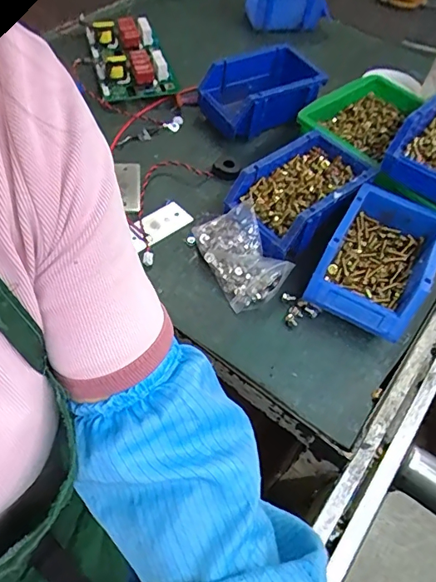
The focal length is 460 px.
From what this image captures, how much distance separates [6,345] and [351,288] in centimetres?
38.7

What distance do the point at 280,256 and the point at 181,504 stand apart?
0.331 m

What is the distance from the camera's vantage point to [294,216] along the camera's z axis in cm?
55.7

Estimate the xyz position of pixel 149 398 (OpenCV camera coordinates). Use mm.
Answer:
(-39, 61, 261)

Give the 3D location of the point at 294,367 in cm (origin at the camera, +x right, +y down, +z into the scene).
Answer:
(7.9, 8.0, 48.6)

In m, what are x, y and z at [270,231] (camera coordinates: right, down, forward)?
(0.060, -0.069, 0.542)

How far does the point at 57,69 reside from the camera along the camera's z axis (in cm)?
21.4

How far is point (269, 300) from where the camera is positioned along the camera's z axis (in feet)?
1.745

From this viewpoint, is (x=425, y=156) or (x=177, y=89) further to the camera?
(x=177, y=89)

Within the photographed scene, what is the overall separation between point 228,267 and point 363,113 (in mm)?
330

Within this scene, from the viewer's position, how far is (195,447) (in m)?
0.269

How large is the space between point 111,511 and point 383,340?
1.128 feet

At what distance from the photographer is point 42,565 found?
370 mm

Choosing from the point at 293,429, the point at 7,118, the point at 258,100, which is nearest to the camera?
the point at 7,118

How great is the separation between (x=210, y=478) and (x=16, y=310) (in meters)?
0.139

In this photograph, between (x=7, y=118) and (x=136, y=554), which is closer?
(x=7, y=118)

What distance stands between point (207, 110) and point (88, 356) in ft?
1.752

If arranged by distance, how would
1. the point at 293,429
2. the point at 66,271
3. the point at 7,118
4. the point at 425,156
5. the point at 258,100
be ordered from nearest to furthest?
the point at 7,118, the point at 66,271, the point at 293,429, the point at 425,156, the point at 258,100

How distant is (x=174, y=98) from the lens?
2.303ft

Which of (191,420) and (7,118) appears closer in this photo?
(7,118)

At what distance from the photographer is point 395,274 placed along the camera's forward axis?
0.535m

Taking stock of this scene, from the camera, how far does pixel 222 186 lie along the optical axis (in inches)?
24.49

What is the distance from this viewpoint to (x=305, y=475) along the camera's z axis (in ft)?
1.664
